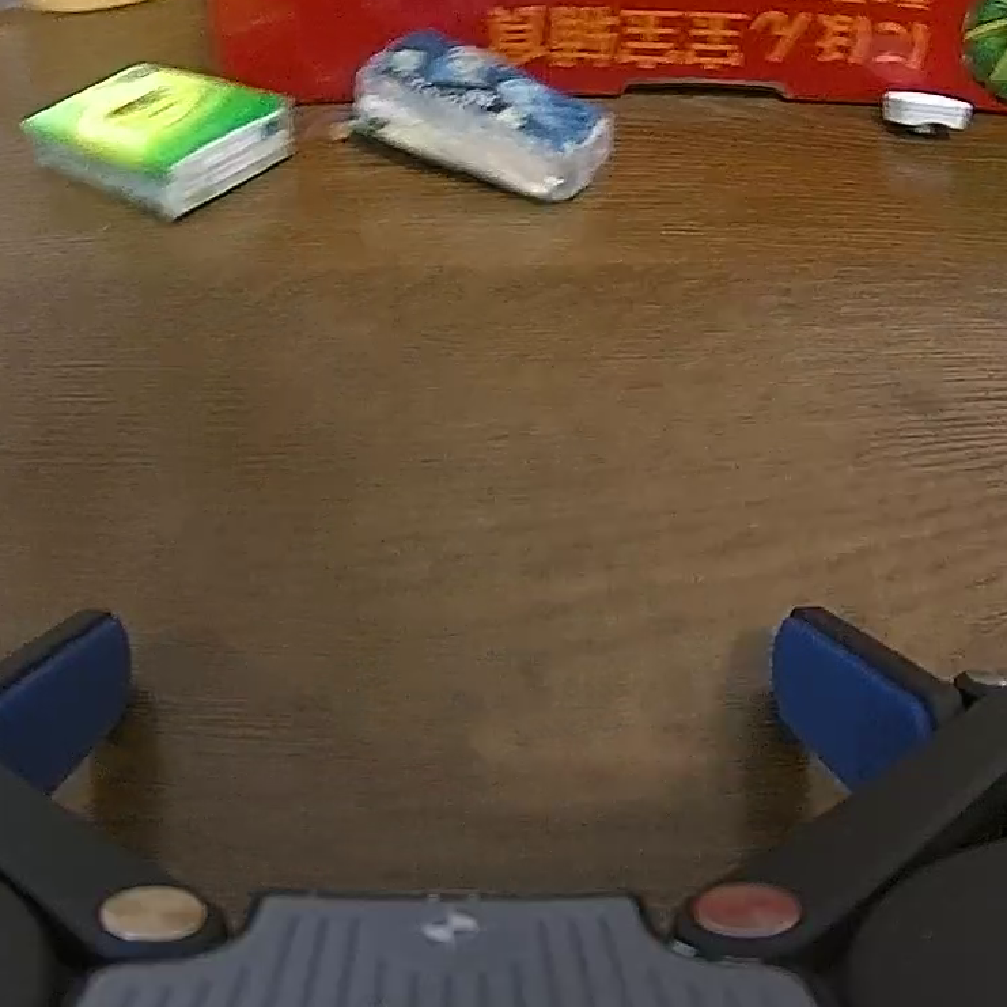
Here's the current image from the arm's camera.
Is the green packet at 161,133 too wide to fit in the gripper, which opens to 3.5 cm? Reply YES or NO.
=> YES
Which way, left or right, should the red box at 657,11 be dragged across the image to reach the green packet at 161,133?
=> left
